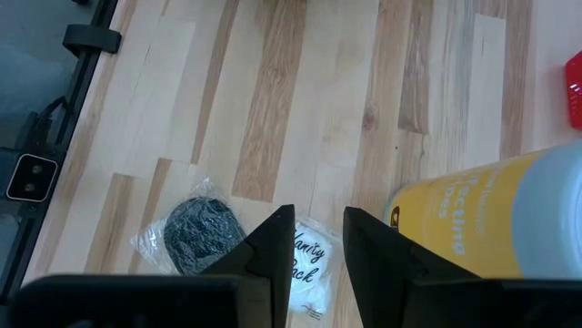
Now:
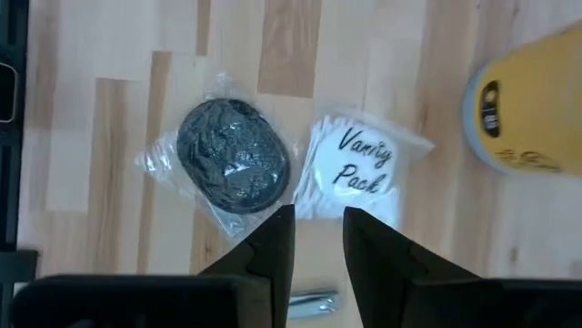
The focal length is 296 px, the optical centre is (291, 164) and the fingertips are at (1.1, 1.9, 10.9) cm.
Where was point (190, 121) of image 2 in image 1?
[177, 213]
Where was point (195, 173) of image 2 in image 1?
[174, 254]
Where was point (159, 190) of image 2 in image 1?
[143, 265]
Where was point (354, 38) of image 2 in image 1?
[306, 162]
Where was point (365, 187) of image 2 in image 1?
[301, 277]
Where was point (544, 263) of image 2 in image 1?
out of view
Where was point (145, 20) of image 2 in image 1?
[157, 135]
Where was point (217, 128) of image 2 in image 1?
[197, 220]
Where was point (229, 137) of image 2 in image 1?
[205, 228]
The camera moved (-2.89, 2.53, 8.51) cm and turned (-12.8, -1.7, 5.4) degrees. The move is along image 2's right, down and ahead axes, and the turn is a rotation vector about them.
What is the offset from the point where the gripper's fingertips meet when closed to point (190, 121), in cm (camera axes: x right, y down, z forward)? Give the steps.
In image 1: (177, 213)
Lens distortion: small
Without the rotation = (177, 213) rotated by (12.8, 1.7, -5.4) degrees = (191, 156)
Disparity in y = 156 - 121 = 35 px
Pixels from centre = 156 - 164 = -8 px
Depth = (focal length * move down - pixels from centre * move ahead) / disparity = (296 * 2.53 - (-8) * 8.51) / 35 = (748.88 - (-68.08)) / 35 = 816.96 / 35 = 23.3 cm
Right of the camera = (x - centre x) * depth / focal length = (190 - 291) * 23.3 / 296 = -8.0 cm
Down from the camera = (y - centre y) * depth / focal length = (121 - 164) * 23.3 / 296 = -3.4 cm
From the fingertips = (right, down, depth) - fingertips = (-8.0, -3.4, 23.3) - (1.1, 1.9, 10.9) = (-9.1, -5.3, 12.4) cm
Between the fingers? no
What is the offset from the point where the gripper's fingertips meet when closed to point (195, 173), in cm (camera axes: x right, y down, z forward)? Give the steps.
In image 1: (174, 254)
Lens distortion: small
Without the rotation = (174, 254) rotated by (12.8, 1.7, -5.4) degrees = (194, 194)
Disparity in y = 194 - 173 = 21 px
Pixels from centre = 194 - 164 = 30 px
Depth = (focal length * move down - pixels from centre * move ahead) / disparity = (296 * 2.53 - 30 * 8.51) / 21 = (748.88 - 255.3) / 21 = 493.58 / 21 = 23.5 cm
Right of the camera = (x - centre x) * depth / focal length = (195 - 291) * 23.5 / 296 = -7.6 cm
Down from the camera = (y - centre y) * depth / focal length = (173 - 164) * 23.5 / 296 = 0.7 cm
From the fingertips = (right, down, depth) - fingertips = (-7.6, 0.7, 23.5) - (1.1, 1.9, 10.9) = (-8.7, -1.2, 12.6) cm
Between the fingers? no
